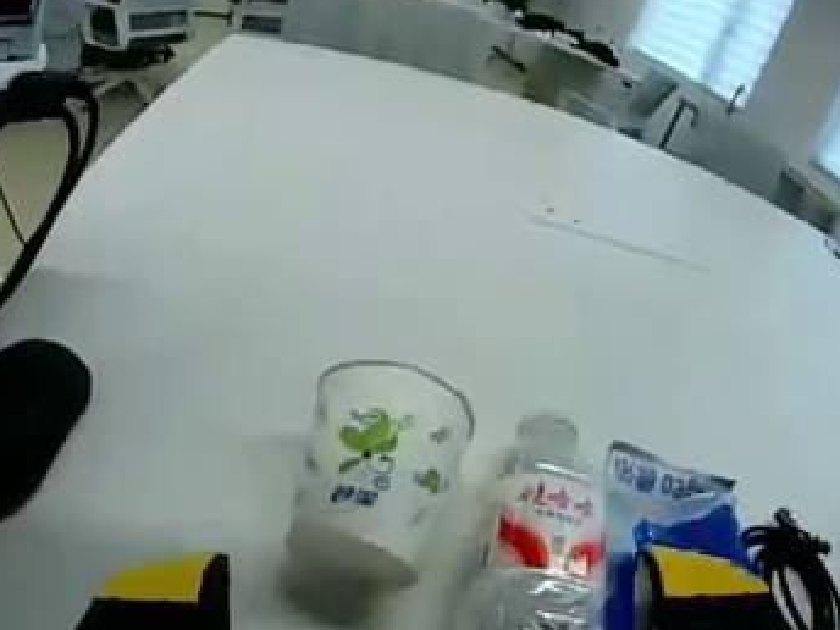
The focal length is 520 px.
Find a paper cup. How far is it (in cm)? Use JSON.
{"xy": [379, 474], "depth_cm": 18.0}
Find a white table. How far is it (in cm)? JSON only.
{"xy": [369, 191], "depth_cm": 46.8}
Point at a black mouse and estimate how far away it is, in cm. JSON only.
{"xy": [10, 428], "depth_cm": 16.7}
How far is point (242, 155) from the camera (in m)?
0.453
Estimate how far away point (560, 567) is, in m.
0.174
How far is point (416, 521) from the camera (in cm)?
17.8
